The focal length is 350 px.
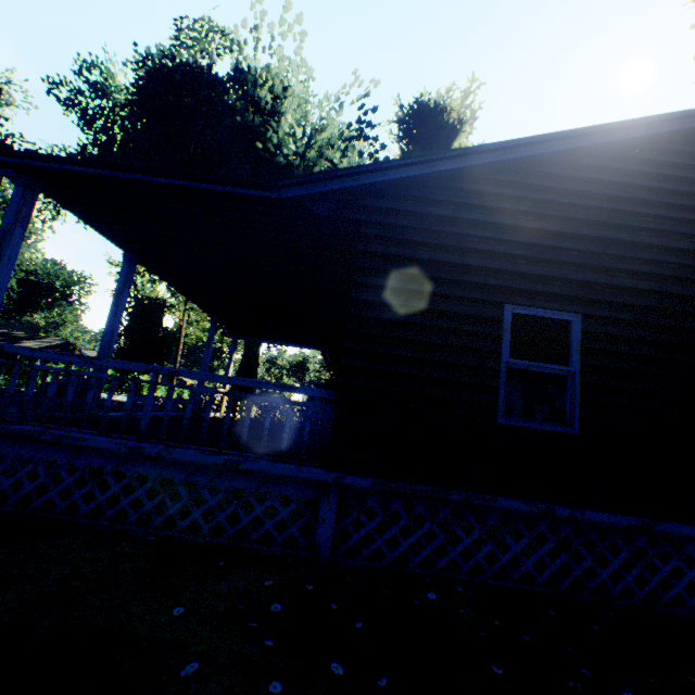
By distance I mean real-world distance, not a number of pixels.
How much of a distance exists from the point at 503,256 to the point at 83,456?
20.2 feet

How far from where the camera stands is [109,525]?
4227 mm

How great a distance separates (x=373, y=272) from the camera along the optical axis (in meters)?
4.80

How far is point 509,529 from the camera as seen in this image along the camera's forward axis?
428 centimetres

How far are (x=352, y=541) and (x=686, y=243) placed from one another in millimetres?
6152

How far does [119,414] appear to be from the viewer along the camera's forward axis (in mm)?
7824

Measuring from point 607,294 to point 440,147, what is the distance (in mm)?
16597

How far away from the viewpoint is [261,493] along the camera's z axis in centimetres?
698

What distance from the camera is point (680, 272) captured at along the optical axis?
4.86 m

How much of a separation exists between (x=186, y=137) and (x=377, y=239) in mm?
21536

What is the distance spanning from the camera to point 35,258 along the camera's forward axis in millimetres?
46625

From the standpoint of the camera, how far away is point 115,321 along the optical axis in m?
7.20

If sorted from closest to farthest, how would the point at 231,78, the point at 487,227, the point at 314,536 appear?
the point at 314,536, the point at 487,227, the point at 231,78

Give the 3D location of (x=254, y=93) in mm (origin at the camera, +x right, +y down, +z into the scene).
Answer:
(-6379, -17421, 23875)

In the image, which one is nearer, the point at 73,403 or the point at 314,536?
the point at 314,536

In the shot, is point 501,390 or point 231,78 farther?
point 231,78

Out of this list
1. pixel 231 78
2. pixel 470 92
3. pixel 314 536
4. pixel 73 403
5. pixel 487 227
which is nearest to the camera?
pixel 314 536

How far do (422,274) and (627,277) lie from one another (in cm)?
285

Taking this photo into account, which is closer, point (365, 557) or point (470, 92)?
point (365, 557)

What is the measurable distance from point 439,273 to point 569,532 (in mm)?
3669

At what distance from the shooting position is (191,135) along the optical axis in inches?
825

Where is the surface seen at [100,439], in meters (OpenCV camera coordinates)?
(-3.02, 1.12, 4.25)

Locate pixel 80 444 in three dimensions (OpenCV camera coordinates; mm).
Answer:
(-3246, 1183, 4230)
